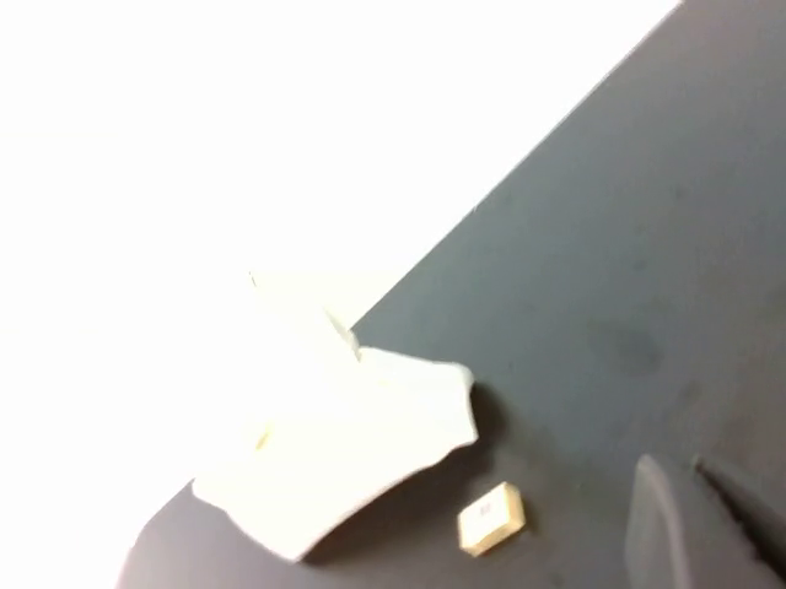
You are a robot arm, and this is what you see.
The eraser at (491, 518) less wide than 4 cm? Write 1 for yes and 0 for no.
1

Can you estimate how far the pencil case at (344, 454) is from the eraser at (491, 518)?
about 11.9 cm

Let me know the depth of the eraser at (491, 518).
about 40.2 cm

